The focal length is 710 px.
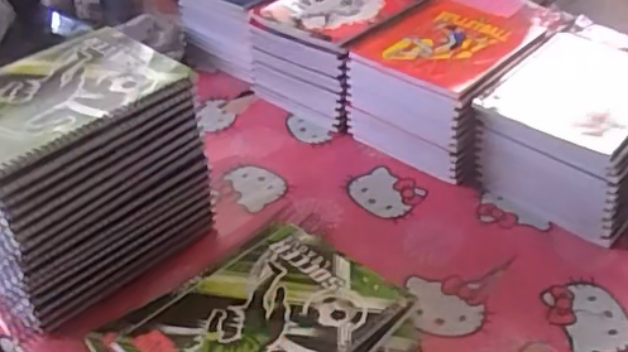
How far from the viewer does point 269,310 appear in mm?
609

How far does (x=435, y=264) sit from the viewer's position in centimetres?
69.0

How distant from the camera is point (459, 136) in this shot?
0.756 m

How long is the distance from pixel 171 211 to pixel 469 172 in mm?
322

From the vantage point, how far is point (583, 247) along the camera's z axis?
27.97 inches

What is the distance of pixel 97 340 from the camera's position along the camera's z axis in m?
0.608

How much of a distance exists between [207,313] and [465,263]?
0.254 metres

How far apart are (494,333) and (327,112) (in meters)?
0.353

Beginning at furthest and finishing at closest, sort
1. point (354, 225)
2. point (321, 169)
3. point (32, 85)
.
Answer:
point (321, 169) → point (354, 225) → point (32, 85)

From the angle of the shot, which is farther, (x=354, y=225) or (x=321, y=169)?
(x=321, y=169)

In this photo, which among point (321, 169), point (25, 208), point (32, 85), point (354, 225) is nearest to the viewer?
point (25, 208)

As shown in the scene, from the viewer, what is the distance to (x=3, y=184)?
54.4cm

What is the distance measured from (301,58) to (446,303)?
0.356m

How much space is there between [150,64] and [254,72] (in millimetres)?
289

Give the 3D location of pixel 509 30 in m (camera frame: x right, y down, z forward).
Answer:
(0.229, -0.170, 0.819)

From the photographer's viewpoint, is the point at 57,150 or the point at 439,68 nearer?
the point at 57,150

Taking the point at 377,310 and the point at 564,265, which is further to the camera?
the point at 564,265

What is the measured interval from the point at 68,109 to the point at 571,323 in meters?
0.473

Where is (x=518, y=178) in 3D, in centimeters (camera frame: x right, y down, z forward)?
(21.5, 0.3, 74.0)

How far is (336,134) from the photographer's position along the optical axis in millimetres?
863

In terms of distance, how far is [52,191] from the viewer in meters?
0.580

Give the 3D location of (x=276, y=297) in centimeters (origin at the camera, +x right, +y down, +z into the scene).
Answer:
(-3.3, 10.4, 62.0)

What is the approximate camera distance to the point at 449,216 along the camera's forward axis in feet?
2.462
